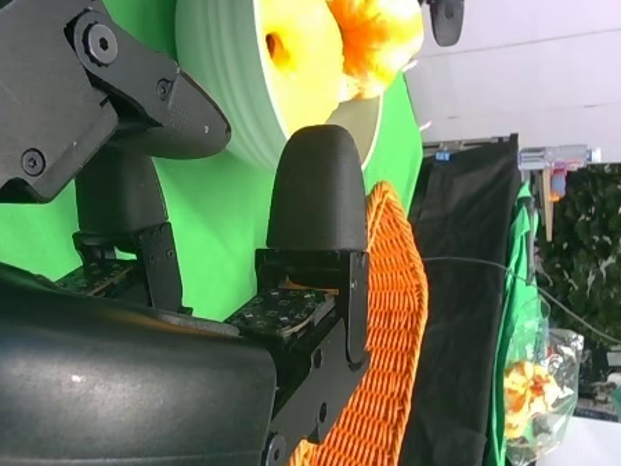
In this image, the depth of the spot at (78, 143) is roughly 9 centimetres.
The picture puts the spot at (101, 230) at a depth of 14 centimetres.
Subtracting the depth of the spot at (177, 79) from that of the spot at (484, 205) gives 111 centimetres.
The spot at (392, 451) lies at roughly 50 centimetres from the camera.
